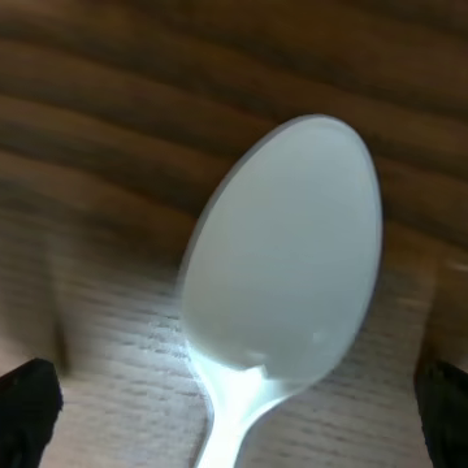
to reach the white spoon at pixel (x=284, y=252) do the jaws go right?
Yep
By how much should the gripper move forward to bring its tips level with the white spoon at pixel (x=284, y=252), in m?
0.008 metres
